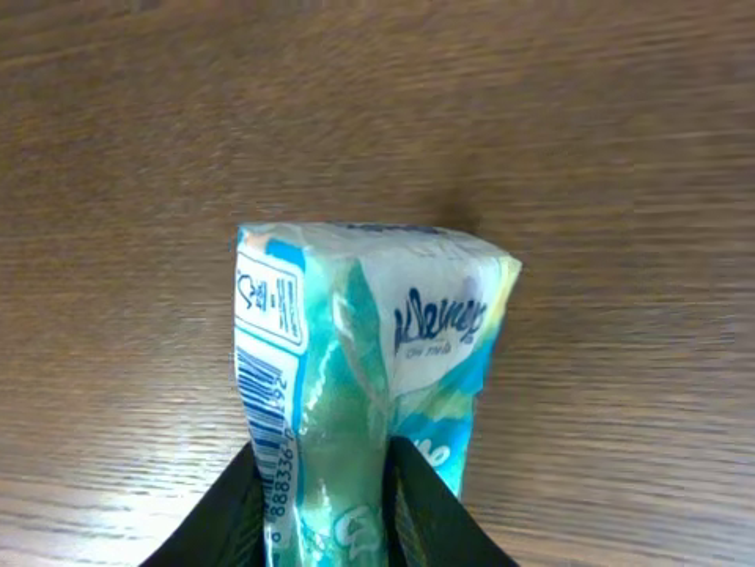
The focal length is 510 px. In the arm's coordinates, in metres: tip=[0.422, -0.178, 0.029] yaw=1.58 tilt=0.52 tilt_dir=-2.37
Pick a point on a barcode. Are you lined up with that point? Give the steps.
Barcode: pixel (261, 413)
Where the gripper would land: (328, 465)
Gap right in the picture ≈ -0.003 m
Gap up in the picture ≈ 0.016 m
Picture right, in the arm's axes = (cos(yaw), sin(yaw)) = (cos(1.58), sin(1.58)) = (-0.009, 1.000)
Picture up, in the arm's axes = (-sin(yaw), cos(yaw)) = (-1.000, -0.009)
Move = gap right × picture right + gap up × picture up = -0.003 × (-0.009, 1.000) + 0.016 × (-1.000, -0.009) = (-0.016, -0.003) m
Goal = tip + move = (0.422, -0.178) + (-0.016, -0.003) = (0.406, -0.181) m
Length of the move = √((-0.016)² + (-0.003)²) = 0.016 m
Lined up (within 0.02 m)? 0.016 < 0.02, so yes
